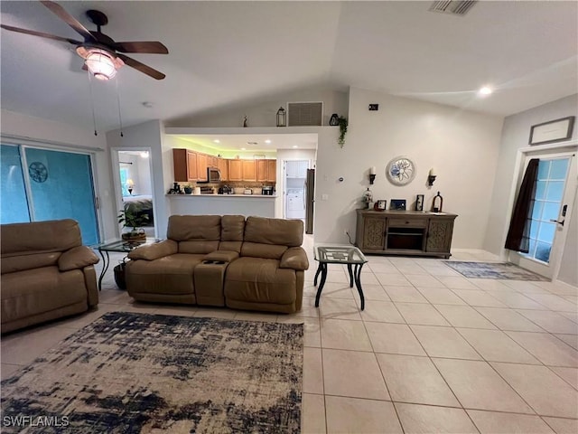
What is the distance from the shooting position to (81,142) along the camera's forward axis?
4527mm

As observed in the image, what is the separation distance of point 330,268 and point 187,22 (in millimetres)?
3713

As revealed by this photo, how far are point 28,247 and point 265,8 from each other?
350cm

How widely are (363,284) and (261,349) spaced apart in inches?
72.2

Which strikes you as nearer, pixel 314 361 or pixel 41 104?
pixel 314 361

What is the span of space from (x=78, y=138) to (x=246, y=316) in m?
4.74

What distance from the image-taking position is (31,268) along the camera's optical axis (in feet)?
7.94

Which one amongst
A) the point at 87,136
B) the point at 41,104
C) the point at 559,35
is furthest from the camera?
the point at 87,136

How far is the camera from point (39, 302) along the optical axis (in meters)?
2.19

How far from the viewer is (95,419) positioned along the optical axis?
4.64ft

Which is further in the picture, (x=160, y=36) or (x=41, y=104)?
(x=41, y=104)

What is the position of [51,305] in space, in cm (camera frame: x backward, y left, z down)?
(-225, 226, 84)

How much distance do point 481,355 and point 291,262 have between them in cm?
182

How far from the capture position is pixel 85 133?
4.59 meters

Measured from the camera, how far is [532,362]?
76.4 inches

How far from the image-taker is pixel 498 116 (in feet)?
14.6

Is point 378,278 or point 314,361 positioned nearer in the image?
point 314,361

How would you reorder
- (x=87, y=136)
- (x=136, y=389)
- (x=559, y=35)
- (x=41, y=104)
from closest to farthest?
(x=136, y=389) < (x=559, y=35) < (x=41, y=104) < (x=87, y=136)

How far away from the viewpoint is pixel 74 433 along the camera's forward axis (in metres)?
1.33

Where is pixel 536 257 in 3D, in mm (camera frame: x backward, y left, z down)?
(-3869, -4043, 658)

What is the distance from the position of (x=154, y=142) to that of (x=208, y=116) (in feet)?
4.15

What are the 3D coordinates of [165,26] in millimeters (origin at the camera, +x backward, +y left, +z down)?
(-2572, 1342, -2069)

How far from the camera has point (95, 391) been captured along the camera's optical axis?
5.22ft
